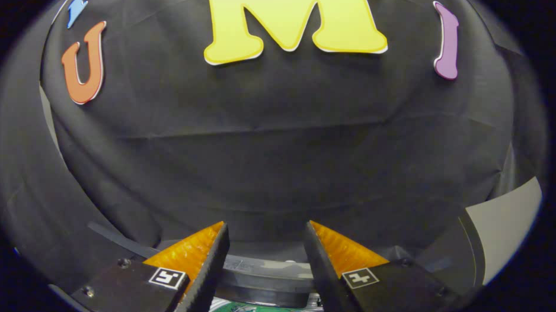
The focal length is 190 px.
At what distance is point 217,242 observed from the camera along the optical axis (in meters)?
0.115

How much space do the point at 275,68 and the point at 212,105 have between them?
0.484ft

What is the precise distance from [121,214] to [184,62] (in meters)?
0.764

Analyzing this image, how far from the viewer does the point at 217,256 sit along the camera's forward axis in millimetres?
103

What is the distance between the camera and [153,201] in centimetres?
50.6

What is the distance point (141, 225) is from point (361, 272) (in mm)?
831

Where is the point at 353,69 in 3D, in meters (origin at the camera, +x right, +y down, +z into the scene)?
(0.144, -0.184, 0.302)

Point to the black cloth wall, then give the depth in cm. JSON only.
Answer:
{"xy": [264, 144], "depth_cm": 39.2}

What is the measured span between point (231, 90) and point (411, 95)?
0.380 m

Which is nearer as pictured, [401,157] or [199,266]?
[199,266]

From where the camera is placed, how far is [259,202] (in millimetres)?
471

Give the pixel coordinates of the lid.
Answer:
(264, 280)

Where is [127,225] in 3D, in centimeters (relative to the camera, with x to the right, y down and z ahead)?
(-67.9, 37.5, 60.5)

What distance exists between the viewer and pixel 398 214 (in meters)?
0.470

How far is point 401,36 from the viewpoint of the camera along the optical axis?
0.796 ft

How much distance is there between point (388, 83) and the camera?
309 millimetres

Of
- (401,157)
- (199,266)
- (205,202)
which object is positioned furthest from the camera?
(205,202)

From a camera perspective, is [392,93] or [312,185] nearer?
[392,93]

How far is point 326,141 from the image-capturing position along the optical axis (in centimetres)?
38.4
